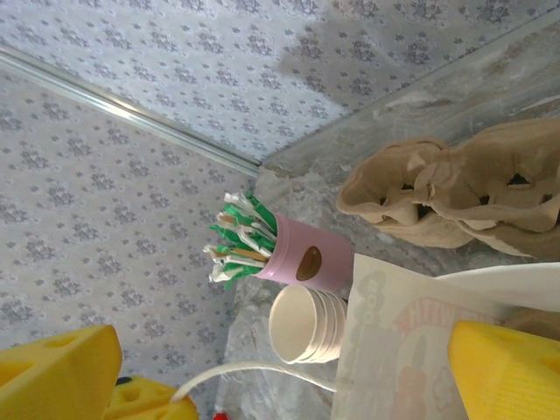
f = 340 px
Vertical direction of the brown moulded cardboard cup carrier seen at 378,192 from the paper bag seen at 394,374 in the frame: up
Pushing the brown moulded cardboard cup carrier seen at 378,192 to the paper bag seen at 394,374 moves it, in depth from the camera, closer
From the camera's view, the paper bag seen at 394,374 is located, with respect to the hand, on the right.
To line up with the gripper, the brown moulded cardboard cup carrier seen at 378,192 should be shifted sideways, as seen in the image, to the left.
